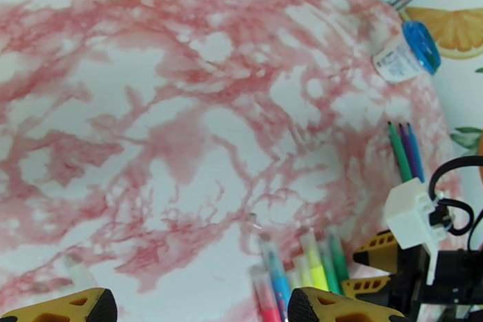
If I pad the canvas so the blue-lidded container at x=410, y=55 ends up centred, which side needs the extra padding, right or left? Right.
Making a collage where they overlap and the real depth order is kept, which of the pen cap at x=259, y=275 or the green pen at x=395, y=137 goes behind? The green pen.
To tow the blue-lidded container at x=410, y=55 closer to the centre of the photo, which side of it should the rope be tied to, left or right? Left.
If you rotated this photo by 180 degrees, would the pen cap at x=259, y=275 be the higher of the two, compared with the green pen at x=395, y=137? Yes.
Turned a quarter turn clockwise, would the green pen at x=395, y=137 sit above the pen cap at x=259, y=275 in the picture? No.
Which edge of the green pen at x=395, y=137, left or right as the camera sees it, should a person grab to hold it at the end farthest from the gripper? Right.
